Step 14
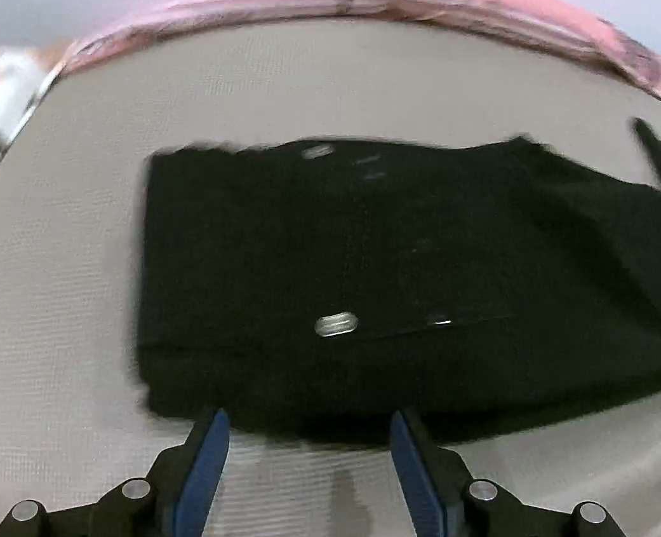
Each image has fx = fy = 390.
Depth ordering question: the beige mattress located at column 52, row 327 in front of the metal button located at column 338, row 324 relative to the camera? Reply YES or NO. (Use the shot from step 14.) NO
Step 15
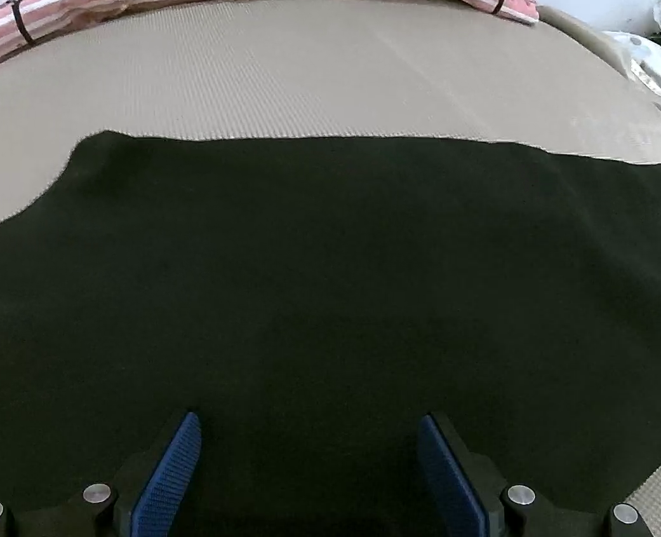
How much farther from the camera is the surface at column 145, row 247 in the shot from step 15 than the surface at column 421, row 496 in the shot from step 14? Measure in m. 0.071 metres
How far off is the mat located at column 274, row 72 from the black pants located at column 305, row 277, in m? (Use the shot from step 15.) 0.178 metres
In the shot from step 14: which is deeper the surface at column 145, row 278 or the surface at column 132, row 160 The surface at column 132, row 160
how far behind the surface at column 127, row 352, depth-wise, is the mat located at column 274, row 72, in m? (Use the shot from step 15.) 0.129 metres
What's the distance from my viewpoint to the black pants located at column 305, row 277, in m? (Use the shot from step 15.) 0.153 metres
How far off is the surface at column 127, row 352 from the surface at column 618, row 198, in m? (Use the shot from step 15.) 0.313 metres
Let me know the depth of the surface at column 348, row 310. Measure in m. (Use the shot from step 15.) 0.147 metres
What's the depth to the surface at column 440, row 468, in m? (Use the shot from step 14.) 0.081 metres
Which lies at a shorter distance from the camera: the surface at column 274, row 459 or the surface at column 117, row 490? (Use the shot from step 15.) The surface at column 117, row 490
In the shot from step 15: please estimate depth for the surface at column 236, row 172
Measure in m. 0.178 metres
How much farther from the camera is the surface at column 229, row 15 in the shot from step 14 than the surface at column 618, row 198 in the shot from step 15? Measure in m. 0.185 metres
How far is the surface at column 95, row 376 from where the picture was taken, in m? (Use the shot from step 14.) 0.191 metres
